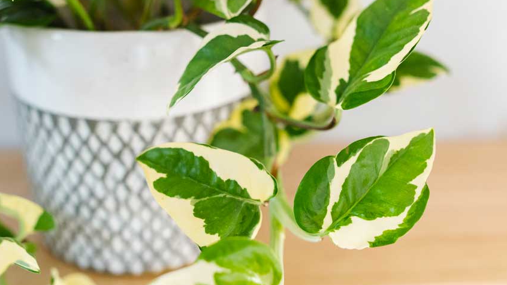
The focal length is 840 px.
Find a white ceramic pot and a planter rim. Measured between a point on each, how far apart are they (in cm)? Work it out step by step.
White ceramic pot: at (107, 137), depth ≈ 46.1 cm
Planter rim: at (114, 74), depth ≈ 44.3 cm
Difference in the image plane ≈ 3.3 cm
Depth difference = 46.1 − 44.3 = 1.8 cm
Straight-line distance = √(difference in the image plane² + depth difference²) = √(3.3² + 1.8²) = 3.8 cm
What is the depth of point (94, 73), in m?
0.44
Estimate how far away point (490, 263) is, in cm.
52.4
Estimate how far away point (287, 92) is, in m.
0.51
